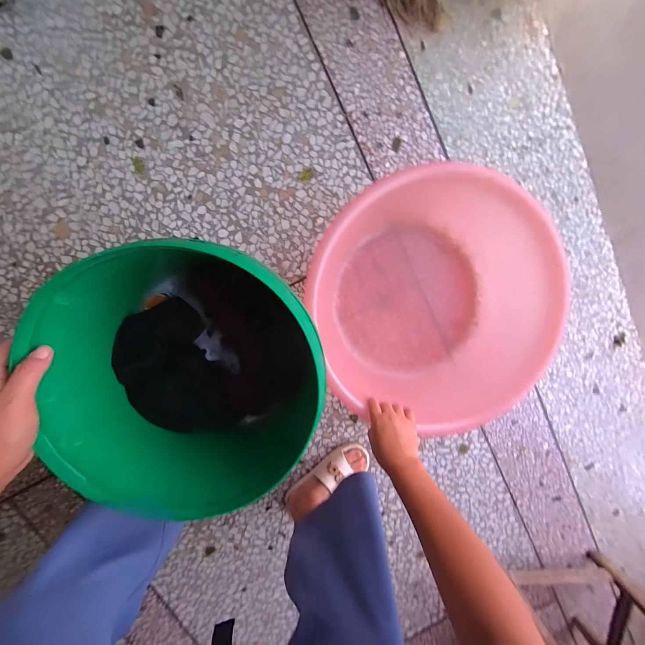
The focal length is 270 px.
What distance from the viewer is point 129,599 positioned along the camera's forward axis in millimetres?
372

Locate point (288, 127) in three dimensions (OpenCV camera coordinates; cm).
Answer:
(-7.4, -42.5, 59.7)

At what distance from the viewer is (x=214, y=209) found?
1.987 feet

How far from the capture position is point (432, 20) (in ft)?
1.942

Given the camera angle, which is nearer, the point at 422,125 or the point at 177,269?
the point at 177,269

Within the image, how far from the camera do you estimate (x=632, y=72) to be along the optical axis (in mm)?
668

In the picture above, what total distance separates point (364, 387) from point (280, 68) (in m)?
0.727

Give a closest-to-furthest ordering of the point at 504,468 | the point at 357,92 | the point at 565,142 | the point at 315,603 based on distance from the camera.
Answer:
the point at 315,603 < the point at 357,92 < the point at 565,142 < the point at 504,468

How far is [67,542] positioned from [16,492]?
23.21 inches

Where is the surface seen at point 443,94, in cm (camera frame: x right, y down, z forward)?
(27.4, -51.4, 61.9)

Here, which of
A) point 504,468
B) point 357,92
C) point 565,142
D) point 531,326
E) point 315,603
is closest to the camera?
point 315,603

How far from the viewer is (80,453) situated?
316 millimetres

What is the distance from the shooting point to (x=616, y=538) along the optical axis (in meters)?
0.821

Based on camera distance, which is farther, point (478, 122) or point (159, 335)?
point (478, 122)

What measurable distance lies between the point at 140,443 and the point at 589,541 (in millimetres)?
1239

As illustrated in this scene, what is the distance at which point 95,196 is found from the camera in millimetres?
581

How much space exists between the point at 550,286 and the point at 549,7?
0.661 m

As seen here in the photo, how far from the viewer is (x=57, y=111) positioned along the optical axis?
1.830ft

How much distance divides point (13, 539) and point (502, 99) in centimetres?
161.0

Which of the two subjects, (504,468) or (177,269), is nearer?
(177,269)

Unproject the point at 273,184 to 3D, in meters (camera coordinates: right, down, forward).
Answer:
(-0.109, -0.306, 0.610)

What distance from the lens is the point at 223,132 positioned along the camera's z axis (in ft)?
1.922

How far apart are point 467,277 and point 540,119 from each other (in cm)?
40.1
